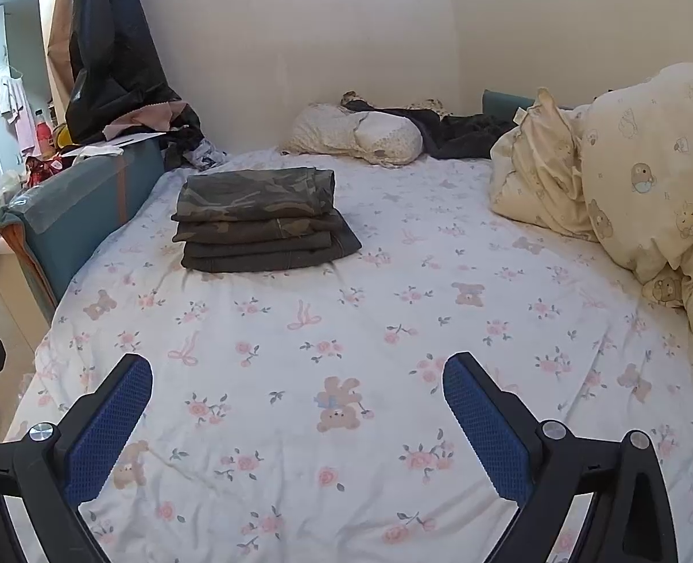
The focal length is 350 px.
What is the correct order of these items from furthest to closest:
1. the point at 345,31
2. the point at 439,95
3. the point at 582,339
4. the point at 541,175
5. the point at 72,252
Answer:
1. the point at 439,95
2. the point at 345,31
3. the point at 541,175
4. the point at 72,252
5. the point at 582,339

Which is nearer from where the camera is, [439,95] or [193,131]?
[193,131]

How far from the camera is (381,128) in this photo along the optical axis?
1.174 metres

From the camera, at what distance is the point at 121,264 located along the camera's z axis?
1.907 ft

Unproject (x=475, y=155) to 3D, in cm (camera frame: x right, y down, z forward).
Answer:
(46.5, -42.7, 112.7)

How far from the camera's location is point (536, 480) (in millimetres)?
60

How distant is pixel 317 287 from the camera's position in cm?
55.3

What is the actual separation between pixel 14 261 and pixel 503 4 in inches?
77.97

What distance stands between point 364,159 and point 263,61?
29.61 inches

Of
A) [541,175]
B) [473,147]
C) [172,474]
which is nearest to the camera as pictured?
[172,474]

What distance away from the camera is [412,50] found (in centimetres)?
149.4

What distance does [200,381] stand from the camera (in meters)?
0.392

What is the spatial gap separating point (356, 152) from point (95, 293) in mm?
978

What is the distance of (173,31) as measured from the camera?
1.171m

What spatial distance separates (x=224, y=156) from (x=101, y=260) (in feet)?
2.914

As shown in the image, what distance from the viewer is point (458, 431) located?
12.62 inches

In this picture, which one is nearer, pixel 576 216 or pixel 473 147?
pixel 576 216

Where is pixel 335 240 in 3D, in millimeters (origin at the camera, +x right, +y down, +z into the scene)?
(-19, -70, 598)

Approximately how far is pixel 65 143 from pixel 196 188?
82.8 centimetres

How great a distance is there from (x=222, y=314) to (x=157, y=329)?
0.104 meters

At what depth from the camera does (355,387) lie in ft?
1.271

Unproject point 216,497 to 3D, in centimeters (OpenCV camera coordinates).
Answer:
(-11.1, 20.3, 26.6)

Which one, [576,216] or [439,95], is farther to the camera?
[439,95]
